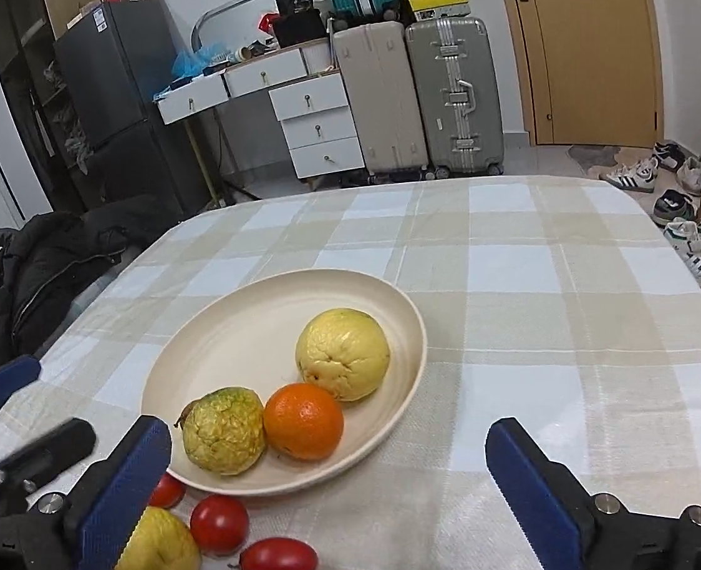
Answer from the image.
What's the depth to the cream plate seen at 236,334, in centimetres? ~32.6 centimetres.
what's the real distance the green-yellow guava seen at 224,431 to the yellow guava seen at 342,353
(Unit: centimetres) ~8.0 centimetres.
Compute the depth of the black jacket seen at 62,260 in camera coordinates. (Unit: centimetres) ~69.2 centimetres.
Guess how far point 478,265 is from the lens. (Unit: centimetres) ~34.2 centimetres.
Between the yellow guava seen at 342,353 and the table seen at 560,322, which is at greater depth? The table.
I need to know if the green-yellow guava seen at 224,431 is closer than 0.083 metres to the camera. No.
